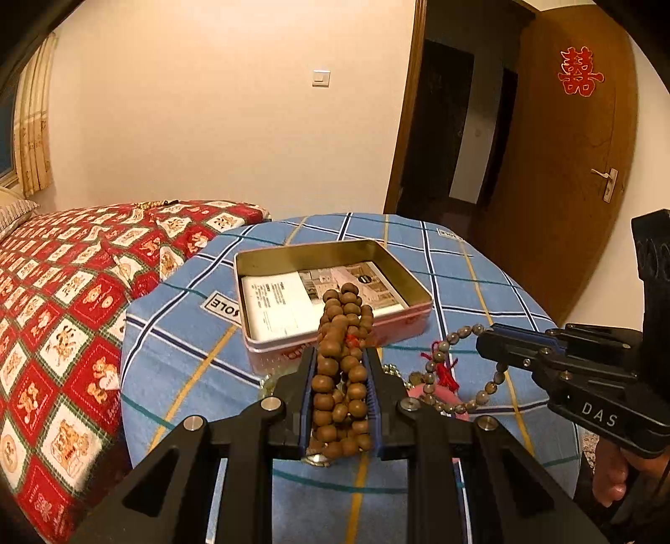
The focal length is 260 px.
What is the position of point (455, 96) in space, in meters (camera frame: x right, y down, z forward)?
(1.308, -2.138, 2.044)

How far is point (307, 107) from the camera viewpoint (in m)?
1.090

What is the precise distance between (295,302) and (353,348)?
0.195m

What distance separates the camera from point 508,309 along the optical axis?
325mm

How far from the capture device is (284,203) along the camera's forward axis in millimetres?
1417

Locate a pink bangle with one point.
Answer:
(419, 393)

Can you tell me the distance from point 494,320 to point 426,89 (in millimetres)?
2869

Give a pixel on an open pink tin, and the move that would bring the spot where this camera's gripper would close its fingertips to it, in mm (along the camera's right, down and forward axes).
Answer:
[415,289], offset (92, -33, 164)

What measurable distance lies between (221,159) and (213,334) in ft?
4.578

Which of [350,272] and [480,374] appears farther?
[350,272]

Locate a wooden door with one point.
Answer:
(565, 188)

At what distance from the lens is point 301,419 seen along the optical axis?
3.02 inches

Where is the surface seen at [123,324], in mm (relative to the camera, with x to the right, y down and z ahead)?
(-271, 46, 240)

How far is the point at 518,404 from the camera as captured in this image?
0.201 m

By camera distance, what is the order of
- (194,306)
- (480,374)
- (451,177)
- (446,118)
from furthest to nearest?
(451,177), (446,118), (194,306), (480,374)

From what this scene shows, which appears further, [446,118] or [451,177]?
[451,177]

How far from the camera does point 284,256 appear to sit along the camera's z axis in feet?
1.070

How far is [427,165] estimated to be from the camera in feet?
8.446

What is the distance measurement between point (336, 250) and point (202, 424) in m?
0.305

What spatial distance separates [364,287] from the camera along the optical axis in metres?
0.341

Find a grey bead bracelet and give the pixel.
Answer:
[436, 360]
